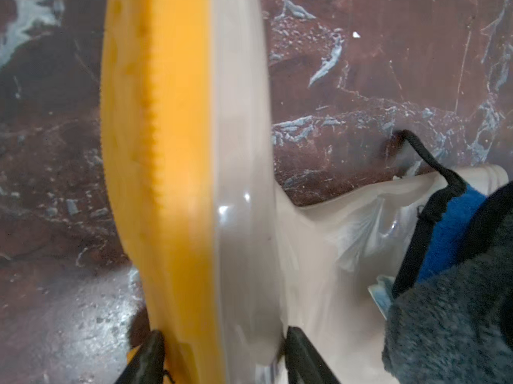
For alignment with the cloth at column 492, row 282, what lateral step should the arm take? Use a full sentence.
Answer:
With respect to the gripper tips, the lateral displacement of the cloth at column 492, row 282 is 100 millimetres to the right.
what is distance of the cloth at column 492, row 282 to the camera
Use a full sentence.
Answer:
The z-distance from the camera to the cloth at column 492, row 282 is 95 millimetres.
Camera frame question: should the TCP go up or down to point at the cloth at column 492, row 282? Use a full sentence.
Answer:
In my own camera frame, to point at the cloth at column 492, row 282 I have to go up.
